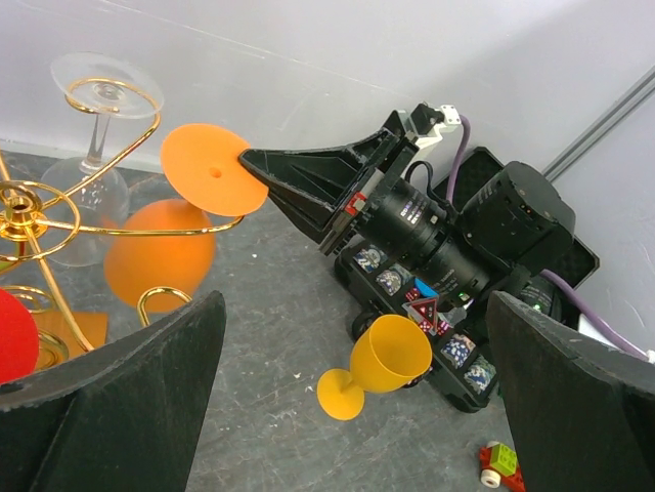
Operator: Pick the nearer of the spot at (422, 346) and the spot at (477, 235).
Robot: spot at (477, 235)
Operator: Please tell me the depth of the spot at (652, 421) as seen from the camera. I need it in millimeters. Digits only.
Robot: 62
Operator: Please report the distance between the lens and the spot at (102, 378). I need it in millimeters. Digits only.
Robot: 83
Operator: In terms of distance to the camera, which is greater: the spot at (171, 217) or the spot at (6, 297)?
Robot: spot at (171, 217)
